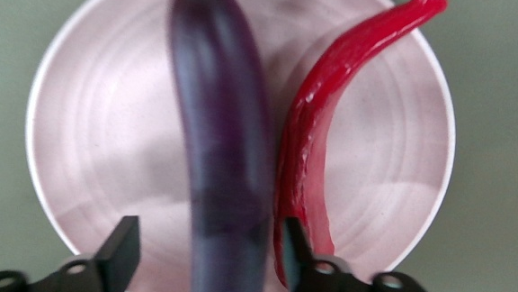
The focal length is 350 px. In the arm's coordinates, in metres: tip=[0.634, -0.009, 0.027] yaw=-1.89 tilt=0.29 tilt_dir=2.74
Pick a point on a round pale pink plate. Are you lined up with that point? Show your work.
Round pale pink plate: pixel (104, 105)
Where the gripper would land: (211, 232)
Error right in the image ~ -0.053 m
Error up in the image ~ 0.054 m
Image right, in the arm's axes = (cos(yaw), sin(yaw)) = (cos(-1.89), sin(-1.89)) = (-0.314, -0.949)
Image up, in the arm's axes = (-sin(yaw), cos(yaw)) = (0.949, -0.314)
Move = error right * image right + error up * image up = -0.053 * (-0.314, -0.949) + 0.054 * (0.949, -0.314) = (0.068, 0.033) m
New position = tip + move = (0.634, -0.009) + (0.068, 0.033) = (0.702, 0.024) m
Length of the move = sqrt(0.068**2 + 0.033**2) = 0.076 m
Lined up (within 0.02 m)? 0.076 >= 0.02, so no
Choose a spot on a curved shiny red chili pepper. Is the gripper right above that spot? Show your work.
Curved shiny red chili pepper: pixel (329, 105)
Where the gripper would land: (211, 232)
Error right in the image ~ 0.055 m
Error up in the image ~ 0.057 m
Image right, in the arm's axes = (cos(yaw), sin(yaw)) = (cos(-1.89), sin(-1.89)) = (-0.314, -0.949)
Image up, in the arm's axes = (-sin(yaw), cos(yaw)) = (0.949, -0.314)
Move = error right * image right + error up * image up = 0.055 * (-0.314, -0.949) + 0.057 * (0.949, -0.314) = (0.037, -0.070) m
New position = tip + move = (0.634, -0.009) + (0.037, -0.070) = (0.671, -0.079) m
Length of the move = sqrt(0.037**2 + (-0.070)**2) = 0.079 m
Lined up (within 0.02 m)? 0.079 >= 0.02, so no
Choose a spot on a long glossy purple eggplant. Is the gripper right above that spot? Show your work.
Long glossy purple eggplant: pixel (221, 150)
Where the gripper would land: (211, 232)
Error right in the image ~ 0.007 m
Error up in the image ~ 0.050 m
Image right, in the arm's axes = (cos(yaw), sin(yaw)) = (cos(-1.89), sin(-1.89)) = (-0.314, -0.949)
Image up, in the arm's axes = (-sin(yaw), cos(yaw)) = (0.949, -0.314)
Move = error right * image right + error up * image up = 0.007 * (-0.314, -0.949) + 0.050 * (0.949, -0.314) = (0.045, -0.022) m
New position = tip + move = (0.634, -0.009) + (0.045, -0.022) = (0.679, -0.031) m
Length of the move = sqrt(0.045**2 + (-0.022)**2) = 0.050 m
Lined up (within 0.02 m)? 0.050 >= 0.02, so no
